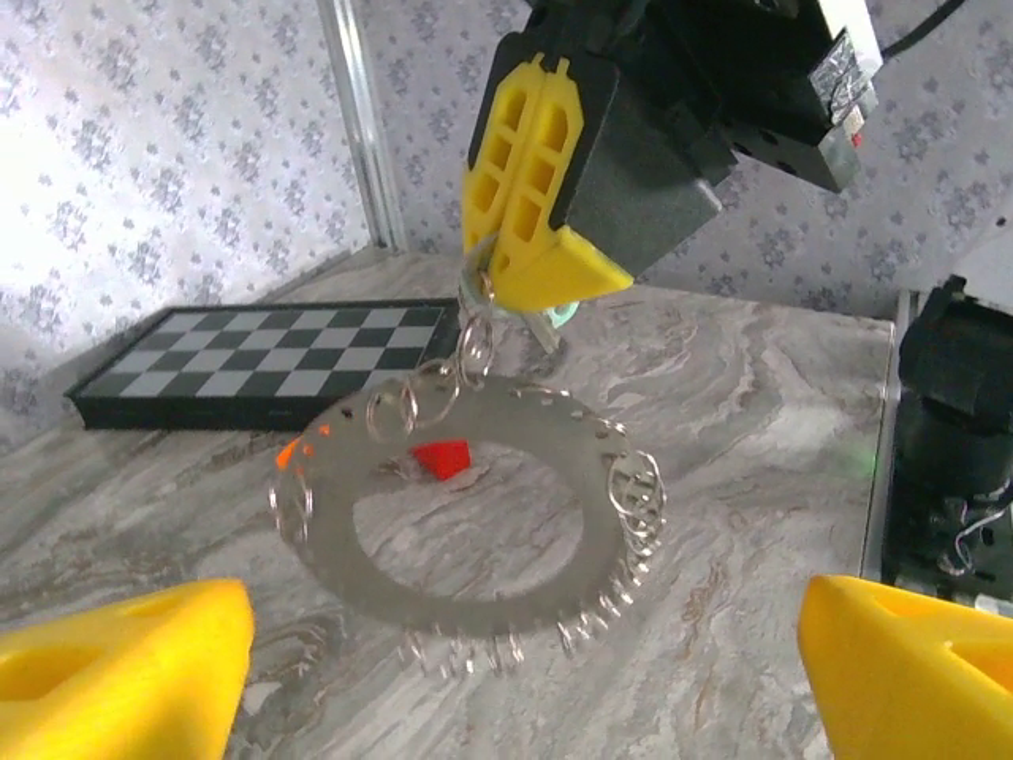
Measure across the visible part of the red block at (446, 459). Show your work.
Real size ≈ 3.8 cm
Endpoints: (422, 466), (468, 453)
Size in the image = √((468 − 422)² + (466 − 453)²) = 48 px
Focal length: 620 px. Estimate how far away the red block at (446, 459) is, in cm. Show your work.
Distance from the camera = focal length × real size / size in the image = 620 × 3.8 / 48 = 49.1 cm
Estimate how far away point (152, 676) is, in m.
0.071
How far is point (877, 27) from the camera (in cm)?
56.1
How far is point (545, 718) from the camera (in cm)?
33.2
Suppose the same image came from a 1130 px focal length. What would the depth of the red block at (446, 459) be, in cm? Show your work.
Distance from the camera = focal length × real size / size in the image = 1130 × 3.8 / 48 = 89.5 cm
